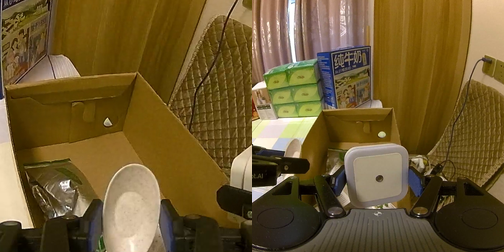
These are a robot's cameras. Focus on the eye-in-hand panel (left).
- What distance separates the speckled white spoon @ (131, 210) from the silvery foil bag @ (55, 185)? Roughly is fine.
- Roughly 203 millimetres
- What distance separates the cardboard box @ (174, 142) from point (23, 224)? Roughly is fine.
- Roughly 237 millimetres
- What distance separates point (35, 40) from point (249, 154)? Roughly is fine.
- Roughly 543 millimetres
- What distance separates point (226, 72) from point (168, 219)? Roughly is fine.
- Roughly 708 millimetres
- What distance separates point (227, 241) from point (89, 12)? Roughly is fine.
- Roughly 663 millimetres
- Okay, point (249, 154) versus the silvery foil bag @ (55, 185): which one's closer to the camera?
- Point (249, 154)
